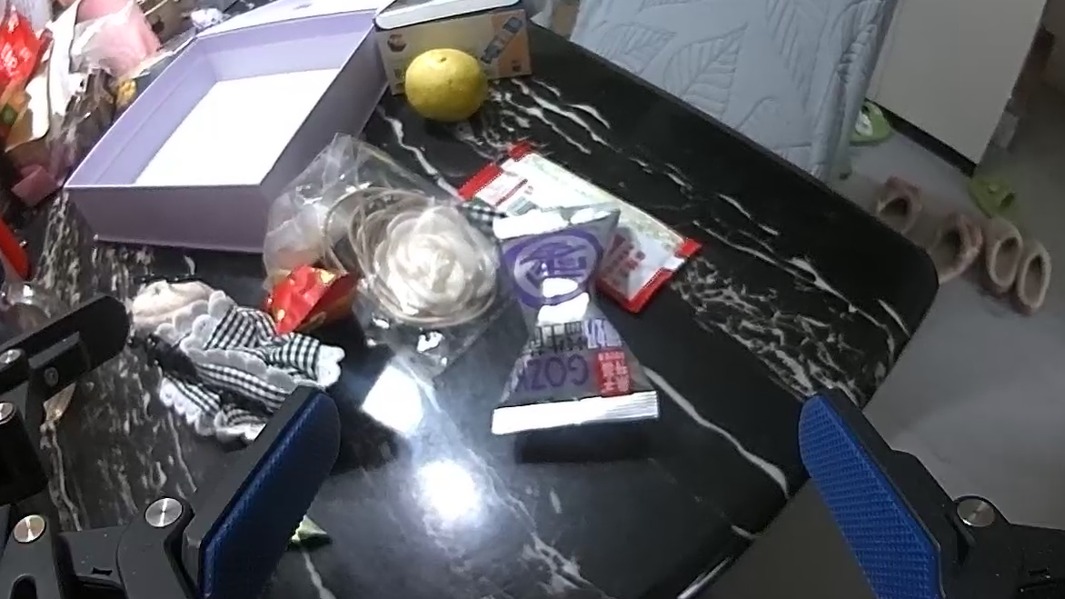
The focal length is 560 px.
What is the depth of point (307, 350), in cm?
21.1
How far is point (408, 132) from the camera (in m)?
0.40
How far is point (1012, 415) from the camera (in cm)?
87.1
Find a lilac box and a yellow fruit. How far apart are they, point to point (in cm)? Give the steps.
Lilac box: at (195, 161), depth ≈ 39.0 cm
Yellow fruit: at (442, 79), depth ≈ 36.3 cm
Offset across the image ≈ 23.1 cm
Depth offset = 39.0 − 36.3 = 2.7 cm
Distance = √(offset across the image² + depth offset²) = √(23.1² + 2.7²) = 23.3 cm
